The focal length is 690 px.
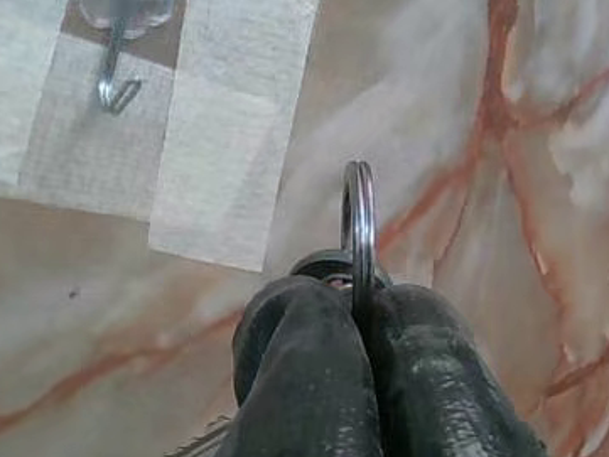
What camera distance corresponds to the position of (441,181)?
0.685 ft

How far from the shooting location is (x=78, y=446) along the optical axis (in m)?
0.161

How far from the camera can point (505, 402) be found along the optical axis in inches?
2.66

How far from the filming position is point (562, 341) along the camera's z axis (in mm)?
290

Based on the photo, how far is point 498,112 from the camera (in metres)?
0.214

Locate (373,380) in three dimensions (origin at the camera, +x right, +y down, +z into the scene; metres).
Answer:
(0.008, 0.017, 0.074)

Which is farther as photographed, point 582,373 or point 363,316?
point 582,373

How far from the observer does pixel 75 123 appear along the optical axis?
13.2 centimetres

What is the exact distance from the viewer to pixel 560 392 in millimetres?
309

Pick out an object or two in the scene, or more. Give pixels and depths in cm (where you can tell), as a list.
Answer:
- free hook (112,90): 13.4 cm
- key blade (194,454)

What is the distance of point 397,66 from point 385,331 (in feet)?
0.379

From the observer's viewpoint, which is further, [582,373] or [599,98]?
[582,373]

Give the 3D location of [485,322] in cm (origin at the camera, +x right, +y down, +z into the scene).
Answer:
(6.7, 3.5, 25.1)

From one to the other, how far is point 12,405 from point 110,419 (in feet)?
0.086

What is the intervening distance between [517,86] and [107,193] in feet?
0.443

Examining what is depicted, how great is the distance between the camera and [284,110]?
16.2 centimetres

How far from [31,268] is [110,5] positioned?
5.4cm

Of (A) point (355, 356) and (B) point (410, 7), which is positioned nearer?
(A) point (355, 356)
